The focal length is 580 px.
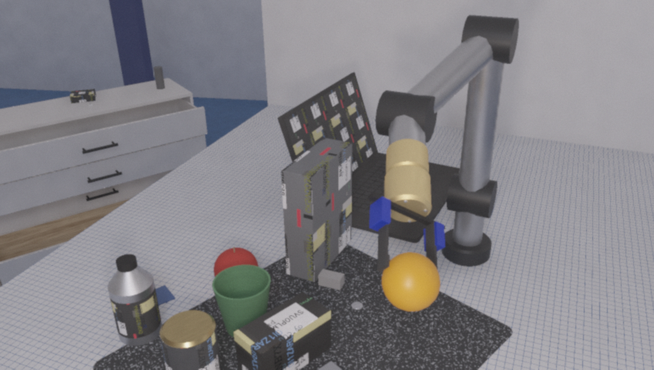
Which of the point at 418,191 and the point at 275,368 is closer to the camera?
the point at 418,191

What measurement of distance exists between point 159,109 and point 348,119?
3.953ft

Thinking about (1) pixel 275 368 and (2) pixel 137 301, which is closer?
(1) pixel 275 368

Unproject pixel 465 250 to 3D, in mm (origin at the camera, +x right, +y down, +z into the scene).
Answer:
(256, 121, 1067)

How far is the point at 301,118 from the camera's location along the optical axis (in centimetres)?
123.8

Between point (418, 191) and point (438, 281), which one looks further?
point (418, 191)

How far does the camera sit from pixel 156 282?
3.444 feet

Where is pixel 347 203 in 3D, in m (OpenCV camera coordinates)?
(0.039, 0.035, 1.109)

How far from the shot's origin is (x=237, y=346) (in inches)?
32.53

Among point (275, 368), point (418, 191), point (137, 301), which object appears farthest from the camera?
point (137, 301)

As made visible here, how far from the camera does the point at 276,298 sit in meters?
1.003

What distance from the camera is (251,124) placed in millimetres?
1749

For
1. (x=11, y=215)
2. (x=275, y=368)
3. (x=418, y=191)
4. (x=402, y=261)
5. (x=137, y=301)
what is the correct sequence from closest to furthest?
(x=402, y=261)
(x=418, y=191)
(x=275, y=368)
(x=137, y=301)
(x=11, y=215)

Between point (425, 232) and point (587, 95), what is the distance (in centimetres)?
96.2

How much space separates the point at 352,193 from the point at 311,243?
335mm

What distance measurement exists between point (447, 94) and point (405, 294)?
345mm

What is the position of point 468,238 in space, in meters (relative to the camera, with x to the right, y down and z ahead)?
(0.263, 0.100, 1.071)

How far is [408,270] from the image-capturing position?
68.3cm

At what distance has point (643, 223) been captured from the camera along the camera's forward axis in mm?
1208

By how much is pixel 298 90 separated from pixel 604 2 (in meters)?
0.896

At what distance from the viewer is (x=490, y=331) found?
0.921m

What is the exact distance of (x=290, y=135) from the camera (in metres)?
1.199

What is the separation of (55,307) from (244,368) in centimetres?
38.3
